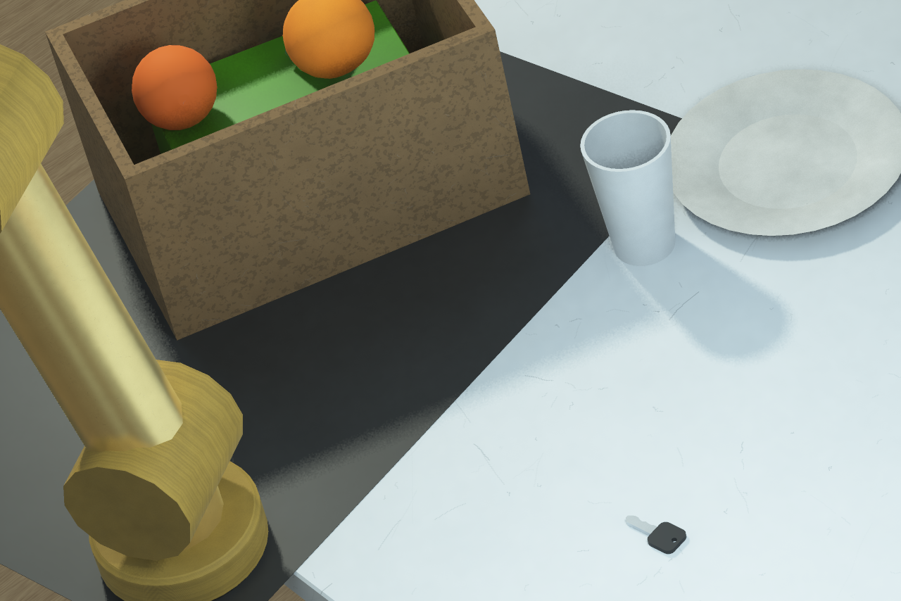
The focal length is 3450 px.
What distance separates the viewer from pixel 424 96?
8.530 feet

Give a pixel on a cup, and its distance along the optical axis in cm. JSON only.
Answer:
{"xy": [633, 183], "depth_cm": 255.4}

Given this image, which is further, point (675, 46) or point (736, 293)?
point (675, 46)

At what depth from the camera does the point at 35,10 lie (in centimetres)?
409.5

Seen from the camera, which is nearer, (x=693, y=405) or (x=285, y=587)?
(x=693, y=405)

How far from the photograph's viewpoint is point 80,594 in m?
2.48

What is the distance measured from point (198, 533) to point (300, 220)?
298 mm

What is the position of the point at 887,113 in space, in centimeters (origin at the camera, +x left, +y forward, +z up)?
(-33.9, 267.8, 14.5)

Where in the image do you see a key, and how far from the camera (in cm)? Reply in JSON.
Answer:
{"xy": [659, 534], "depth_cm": 242.4}

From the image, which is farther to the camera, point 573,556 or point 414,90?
point 414,90

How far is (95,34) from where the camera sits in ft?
8.81

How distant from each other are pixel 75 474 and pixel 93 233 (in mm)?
412

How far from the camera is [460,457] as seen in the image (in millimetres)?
2515

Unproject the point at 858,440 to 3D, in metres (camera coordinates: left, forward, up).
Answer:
(-0.291, 2.460, -0.100)

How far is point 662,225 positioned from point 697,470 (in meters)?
0.22

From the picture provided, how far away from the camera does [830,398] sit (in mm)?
2493

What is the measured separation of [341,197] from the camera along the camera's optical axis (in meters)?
2.63

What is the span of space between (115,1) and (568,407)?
66.15 inches

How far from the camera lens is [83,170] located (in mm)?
3872
